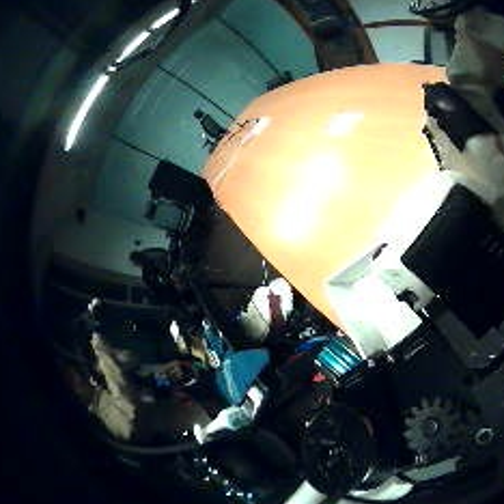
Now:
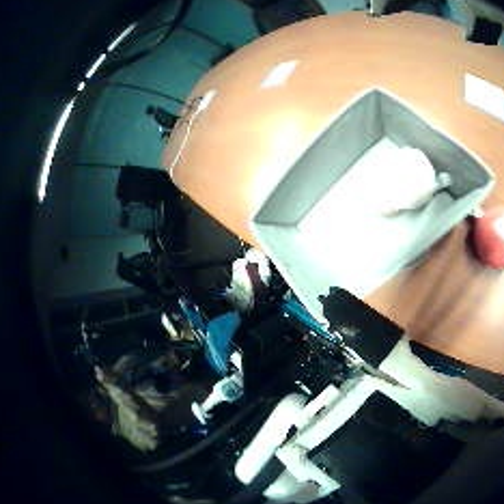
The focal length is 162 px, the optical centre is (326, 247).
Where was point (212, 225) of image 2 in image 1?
[236, 243]
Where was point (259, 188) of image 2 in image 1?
[315, 235]
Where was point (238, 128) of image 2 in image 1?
[296, 166]
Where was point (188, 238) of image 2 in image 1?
[209, 248]
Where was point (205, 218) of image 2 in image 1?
[231, 235]
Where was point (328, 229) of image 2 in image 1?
[383, 293]
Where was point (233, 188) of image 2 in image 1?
[285, 226]
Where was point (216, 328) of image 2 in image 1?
[241, 361]
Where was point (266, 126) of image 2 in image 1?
[329, 174]
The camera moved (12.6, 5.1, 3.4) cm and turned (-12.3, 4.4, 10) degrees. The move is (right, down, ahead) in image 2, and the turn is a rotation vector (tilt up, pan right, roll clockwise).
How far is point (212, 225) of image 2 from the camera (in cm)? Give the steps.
Same point in image 1: (236, 243)
Lens distortion: too large to triangulate
Estimated depth ≈ 194.4 cm
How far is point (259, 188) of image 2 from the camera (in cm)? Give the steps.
Same point in image 1: (315, 235)
Lens distortion: too large to triangulate
Estimated depth ≈ 49.2 cm
